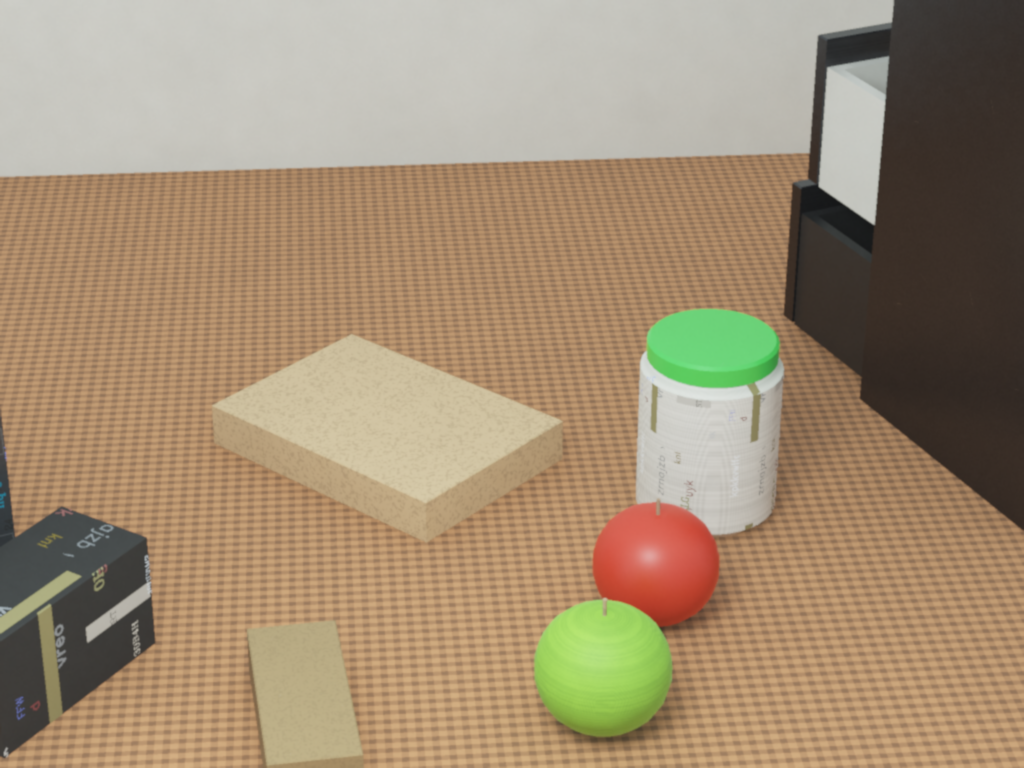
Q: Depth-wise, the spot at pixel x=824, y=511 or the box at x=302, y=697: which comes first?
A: box at x=302, y=697
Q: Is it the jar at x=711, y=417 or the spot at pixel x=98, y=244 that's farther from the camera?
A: spot at pixel x=98, y=244
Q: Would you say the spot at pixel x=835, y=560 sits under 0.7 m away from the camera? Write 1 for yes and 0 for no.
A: 0
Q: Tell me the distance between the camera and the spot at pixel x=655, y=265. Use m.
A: 1.8
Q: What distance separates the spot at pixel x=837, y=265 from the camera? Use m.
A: 1.7
